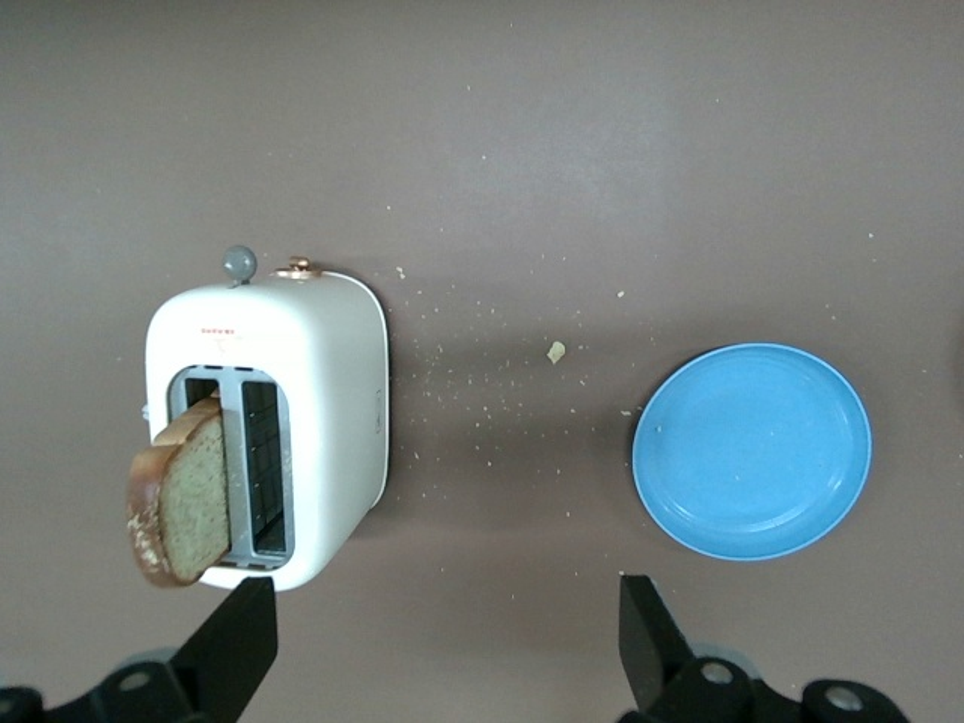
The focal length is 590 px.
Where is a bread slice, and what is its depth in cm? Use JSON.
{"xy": [178, 530], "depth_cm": 36.1}
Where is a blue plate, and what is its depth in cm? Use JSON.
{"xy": [750, 448], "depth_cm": 51.5}
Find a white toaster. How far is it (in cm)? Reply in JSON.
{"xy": [289, 345], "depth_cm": 38.0}
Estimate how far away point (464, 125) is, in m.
0.49
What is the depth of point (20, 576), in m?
0.64
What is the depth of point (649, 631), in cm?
12.0
